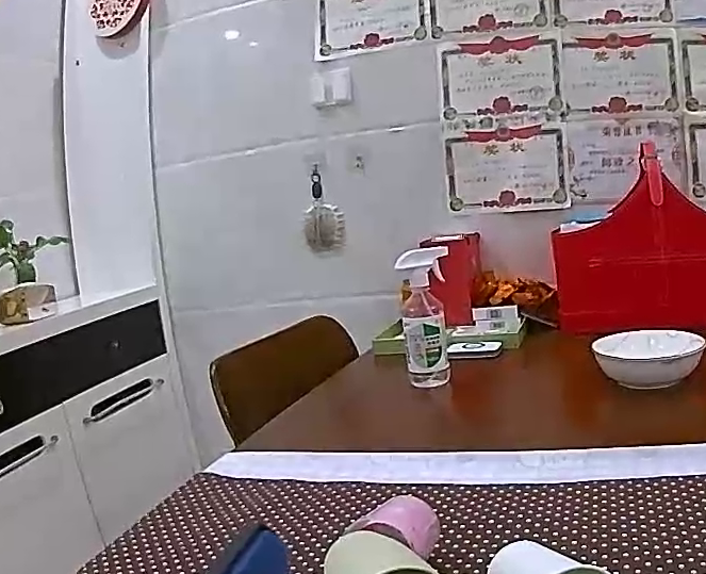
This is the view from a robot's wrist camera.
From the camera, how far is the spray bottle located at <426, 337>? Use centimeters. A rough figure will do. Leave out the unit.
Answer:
104
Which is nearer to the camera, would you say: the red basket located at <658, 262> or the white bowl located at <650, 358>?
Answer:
white bowl
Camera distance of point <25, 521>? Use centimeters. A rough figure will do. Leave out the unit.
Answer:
127
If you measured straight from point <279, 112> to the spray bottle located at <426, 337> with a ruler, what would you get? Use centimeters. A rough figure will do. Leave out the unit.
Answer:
86
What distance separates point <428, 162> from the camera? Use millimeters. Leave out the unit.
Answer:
1527
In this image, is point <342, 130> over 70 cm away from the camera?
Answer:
yes
